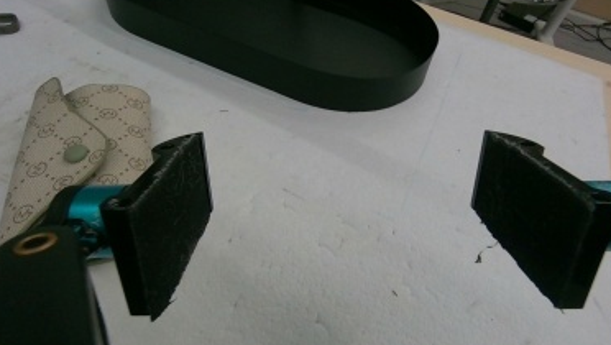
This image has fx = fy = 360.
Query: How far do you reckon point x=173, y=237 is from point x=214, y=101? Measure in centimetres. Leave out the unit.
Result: 18.1
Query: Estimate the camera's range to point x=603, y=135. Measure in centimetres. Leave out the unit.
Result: 26.6
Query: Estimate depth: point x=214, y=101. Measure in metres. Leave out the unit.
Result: 0.249
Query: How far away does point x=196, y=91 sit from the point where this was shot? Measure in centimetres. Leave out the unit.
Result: 25.4
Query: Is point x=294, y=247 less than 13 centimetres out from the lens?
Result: no
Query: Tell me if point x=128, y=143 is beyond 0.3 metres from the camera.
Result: no
